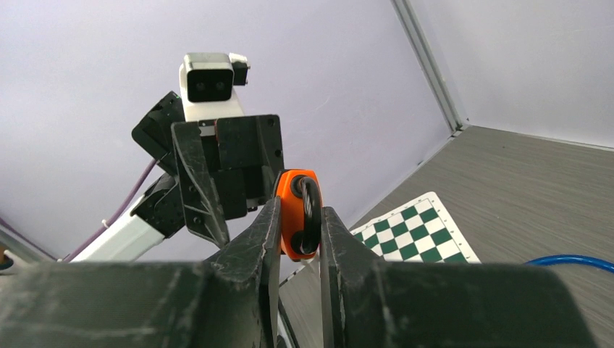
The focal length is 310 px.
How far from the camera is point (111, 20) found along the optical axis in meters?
0.611

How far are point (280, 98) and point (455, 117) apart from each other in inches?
21.01

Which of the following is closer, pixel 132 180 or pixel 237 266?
pixel 237 266

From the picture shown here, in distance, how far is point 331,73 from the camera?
795 millimetres

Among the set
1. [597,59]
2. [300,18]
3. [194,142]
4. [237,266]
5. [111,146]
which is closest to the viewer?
[237,266]

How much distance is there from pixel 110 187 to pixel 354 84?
2.086 ft

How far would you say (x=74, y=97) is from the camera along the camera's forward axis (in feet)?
2.046

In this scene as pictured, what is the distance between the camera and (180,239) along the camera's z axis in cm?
77.6

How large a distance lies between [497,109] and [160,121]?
782mm

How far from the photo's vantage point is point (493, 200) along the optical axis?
2.145 feet

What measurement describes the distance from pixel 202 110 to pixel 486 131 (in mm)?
789

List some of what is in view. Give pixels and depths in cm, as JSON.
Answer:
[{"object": "padlock", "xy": [298, 213], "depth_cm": 14.1}]

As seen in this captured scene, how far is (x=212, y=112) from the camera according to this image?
11.91 inches

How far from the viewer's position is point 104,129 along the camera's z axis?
65.7cm

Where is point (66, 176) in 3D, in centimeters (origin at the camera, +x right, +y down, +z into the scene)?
(-51.4, 0.3, 65.6)

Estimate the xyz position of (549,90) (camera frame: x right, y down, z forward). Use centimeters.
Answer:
(49.1, -17.2, 63.0)

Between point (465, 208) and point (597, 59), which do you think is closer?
point (597, 59)

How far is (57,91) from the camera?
0.612 m
